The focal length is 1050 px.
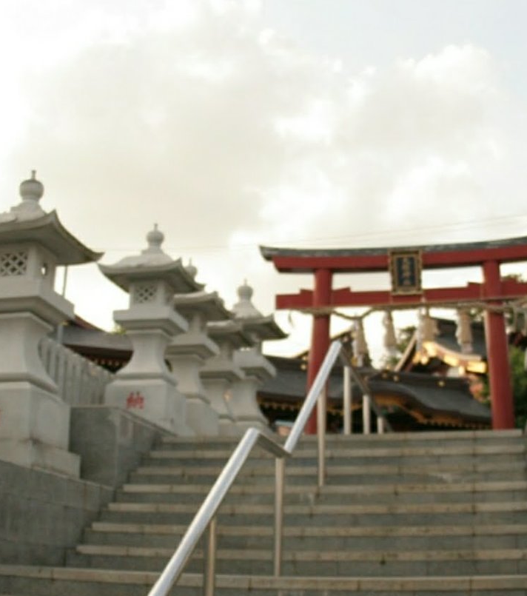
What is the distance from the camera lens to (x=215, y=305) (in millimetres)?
12189

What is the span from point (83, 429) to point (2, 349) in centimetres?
96

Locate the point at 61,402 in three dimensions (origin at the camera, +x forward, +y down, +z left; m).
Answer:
(8.39, 0.84, 1.62)

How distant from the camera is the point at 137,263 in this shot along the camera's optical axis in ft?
36.1

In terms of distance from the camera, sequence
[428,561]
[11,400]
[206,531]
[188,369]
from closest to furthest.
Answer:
[206,531] < [428,561] < [11,400] < [188,369]

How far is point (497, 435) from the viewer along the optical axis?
882 centimetres

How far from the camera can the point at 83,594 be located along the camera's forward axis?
6308 millimetres

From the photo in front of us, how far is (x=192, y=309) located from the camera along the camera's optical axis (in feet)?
40.0

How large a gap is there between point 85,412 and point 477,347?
25414 mm

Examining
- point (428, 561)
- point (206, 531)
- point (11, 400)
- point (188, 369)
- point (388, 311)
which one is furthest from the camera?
point (388, 311)

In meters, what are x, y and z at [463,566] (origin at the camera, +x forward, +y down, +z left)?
(6.23, 1.61, -1.20)

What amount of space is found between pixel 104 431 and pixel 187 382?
12.7ft

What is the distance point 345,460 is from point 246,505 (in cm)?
116

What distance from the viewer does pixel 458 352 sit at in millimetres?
30579

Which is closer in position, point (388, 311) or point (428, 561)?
point (428, 561)

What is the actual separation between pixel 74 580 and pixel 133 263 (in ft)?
16.7

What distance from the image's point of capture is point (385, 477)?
26.1ft

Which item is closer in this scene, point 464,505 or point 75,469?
point 464,505

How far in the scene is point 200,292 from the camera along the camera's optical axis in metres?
11.9

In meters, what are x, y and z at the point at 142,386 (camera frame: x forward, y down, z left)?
(10.72, 0.90, 1.24)

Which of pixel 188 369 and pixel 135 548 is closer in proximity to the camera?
pixel 135 548

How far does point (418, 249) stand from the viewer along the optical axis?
934 inches

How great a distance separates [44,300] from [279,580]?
3364 mm
